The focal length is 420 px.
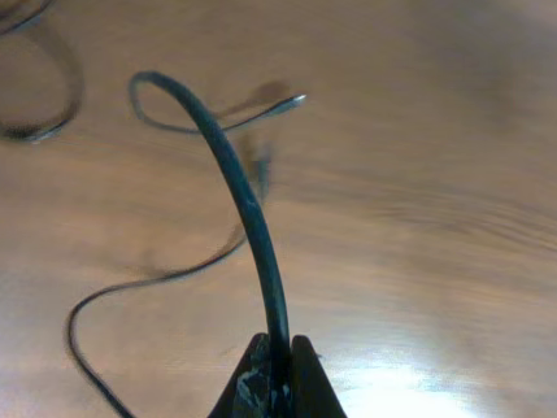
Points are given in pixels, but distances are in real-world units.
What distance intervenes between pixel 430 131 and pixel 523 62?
0.535 feet

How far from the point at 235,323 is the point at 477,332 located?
0.932 ft

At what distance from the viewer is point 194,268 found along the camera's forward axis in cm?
38.7

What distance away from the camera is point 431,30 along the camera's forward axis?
459 millimetres

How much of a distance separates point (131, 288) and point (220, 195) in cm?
11.3

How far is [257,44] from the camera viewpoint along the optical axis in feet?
1.322

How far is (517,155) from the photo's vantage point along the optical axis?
1.621 ft

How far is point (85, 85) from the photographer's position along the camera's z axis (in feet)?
1.182

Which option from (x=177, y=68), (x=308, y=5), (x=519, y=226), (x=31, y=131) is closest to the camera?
(x=31, y=131)

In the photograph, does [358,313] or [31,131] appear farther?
[358,313]

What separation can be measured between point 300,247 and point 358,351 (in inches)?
5.04

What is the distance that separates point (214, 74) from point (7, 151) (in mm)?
184

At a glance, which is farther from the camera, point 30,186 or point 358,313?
point 358,313

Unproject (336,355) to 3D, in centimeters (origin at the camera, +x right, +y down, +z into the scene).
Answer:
(6.0, 14.9, 42.9)

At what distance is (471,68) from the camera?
18.68 inches

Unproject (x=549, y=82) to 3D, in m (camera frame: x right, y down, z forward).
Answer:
(0.337, -0.157, 0.508)

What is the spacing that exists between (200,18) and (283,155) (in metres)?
0.146

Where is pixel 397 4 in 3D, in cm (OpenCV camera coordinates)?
(12.8, -22.0, 44.6)

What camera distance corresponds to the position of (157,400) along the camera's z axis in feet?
1.246

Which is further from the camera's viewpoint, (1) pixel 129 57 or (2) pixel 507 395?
(2) pixel 507 395

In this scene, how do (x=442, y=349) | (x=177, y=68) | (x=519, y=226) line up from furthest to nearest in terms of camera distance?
(x=519, y=226), (x=442, y=349), (x=177, y=68)

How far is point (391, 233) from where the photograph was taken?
445 mm

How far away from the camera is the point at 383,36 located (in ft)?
1.447
